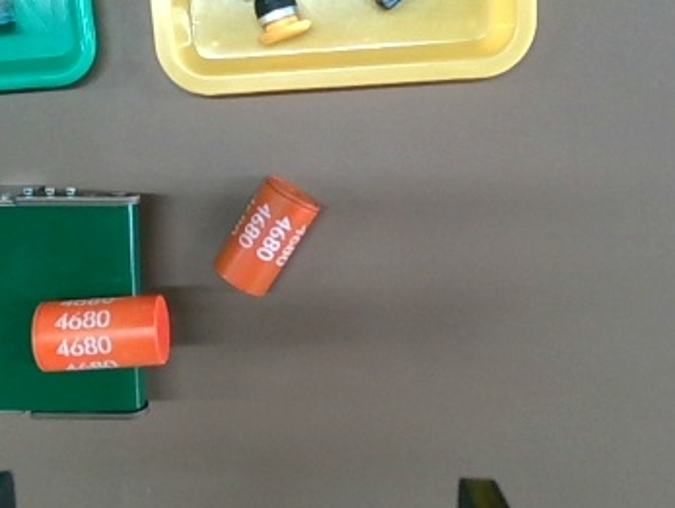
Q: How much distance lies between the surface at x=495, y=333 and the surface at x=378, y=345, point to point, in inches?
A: 3.6 in
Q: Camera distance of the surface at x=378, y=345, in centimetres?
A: 60.2 cm
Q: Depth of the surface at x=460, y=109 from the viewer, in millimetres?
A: 560 mm
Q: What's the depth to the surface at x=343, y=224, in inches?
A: 22.7 in
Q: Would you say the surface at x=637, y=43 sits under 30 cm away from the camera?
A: no
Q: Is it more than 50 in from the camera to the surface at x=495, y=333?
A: no
